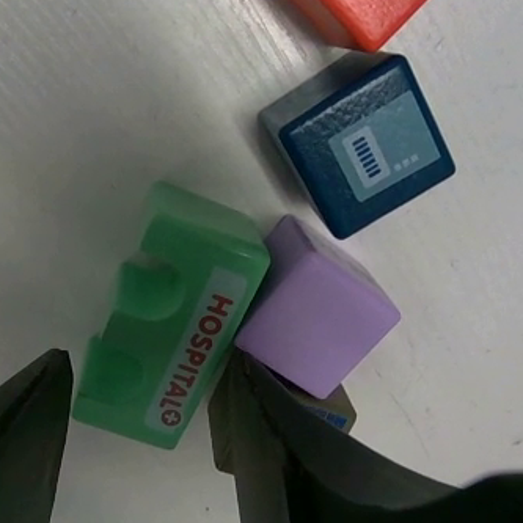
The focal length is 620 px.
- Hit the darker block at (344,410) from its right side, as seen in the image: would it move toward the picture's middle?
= yes
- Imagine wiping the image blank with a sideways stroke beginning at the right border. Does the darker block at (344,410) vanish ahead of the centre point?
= yes
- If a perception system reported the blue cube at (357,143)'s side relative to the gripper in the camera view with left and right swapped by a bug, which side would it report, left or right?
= left
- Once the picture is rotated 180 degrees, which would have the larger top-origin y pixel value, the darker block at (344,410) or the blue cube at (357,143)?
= the blue cube
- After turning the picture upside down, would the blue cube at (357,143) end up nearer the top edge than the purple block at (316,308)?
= no
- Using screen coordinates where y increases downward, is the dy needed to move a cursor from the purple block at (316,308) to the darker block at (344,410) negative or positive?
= positive
